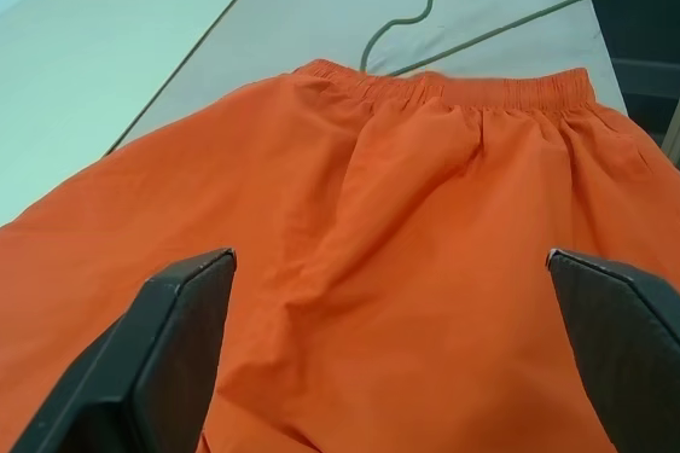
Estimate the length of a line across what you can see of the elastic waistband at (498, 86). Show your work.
Actual span ~ 16.2 cm
Opposite edges: (332, 81), (591, 90)
Span in pixels = sqrt((591 - 332)**2 + (90 - 81)**2) = 259 px
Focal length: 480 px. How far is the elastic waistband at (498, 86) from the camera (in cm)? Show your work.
Depth = focal length * actual span / span in pixels = 480 * 16.2 / 259 = 30.0 cm
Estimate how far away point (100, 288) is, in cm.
23.6
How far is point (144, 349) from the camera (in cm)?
6.4
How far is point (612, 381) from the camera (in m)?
0.080
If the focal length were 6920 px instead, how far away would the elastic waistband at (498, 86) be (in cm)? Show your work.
Depth = focal length * actual span / span in pixels = 6920 * 16.2 / 259 = 432.8 cm
